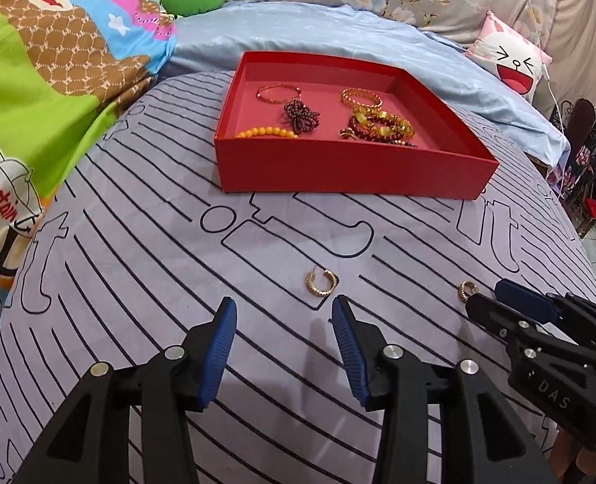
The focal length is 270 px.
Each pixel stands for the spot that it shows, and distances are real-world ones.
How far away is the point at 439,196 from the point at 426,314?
114 mm

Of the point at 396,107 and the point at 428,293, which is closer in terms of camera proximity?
the point at 428,293

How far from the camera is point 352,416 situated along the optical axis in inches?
4.54

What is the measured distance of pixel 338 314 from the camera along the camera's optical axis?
4.34 inches

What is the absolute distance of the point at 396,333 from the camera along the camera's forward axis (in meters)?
0.145

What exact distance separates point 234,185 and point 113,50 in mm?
400

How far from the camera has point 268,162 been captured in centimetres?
17.1

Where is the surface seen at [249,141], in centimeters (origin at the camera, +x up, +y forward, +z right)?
(6.3, 15.5, -3.0)

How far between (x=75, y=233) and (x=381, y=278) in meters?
0.231

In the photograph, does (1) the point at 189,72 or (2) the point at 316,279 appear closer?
(2) the point at 316,279

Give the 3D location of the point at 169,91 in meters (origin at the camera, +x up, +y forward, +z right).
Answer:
(0.214, 0.301, -0.181)

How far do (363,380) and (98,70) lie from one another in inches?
19.23

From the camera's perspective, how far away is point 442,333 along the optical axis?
146 millimetres

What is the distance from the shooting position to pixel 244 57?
0.276m

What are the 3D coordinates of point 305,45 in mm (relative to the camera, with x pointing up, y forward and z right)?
(360, 391, 19)

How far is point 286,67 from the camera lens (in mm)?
312

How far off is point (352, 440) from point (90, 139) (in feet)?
1.282

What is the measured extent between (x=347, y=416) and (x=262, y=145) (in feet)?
0.543

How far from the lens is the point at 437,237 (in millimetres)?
190

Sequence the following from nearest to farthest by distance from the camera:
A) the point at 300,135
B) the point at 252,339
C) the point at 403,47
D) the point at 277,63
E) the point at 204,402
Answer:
the point at 204,402 → the point at 252,339 → the point at 300,135 → the point at 277,63 → the point at 403,47

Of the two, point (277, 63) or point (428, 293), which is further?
point (277, 63)

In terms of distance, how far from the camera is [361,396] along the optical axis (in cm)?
6.8

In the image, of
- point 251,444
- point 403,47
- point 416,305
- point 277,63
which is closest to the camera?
point 251,444
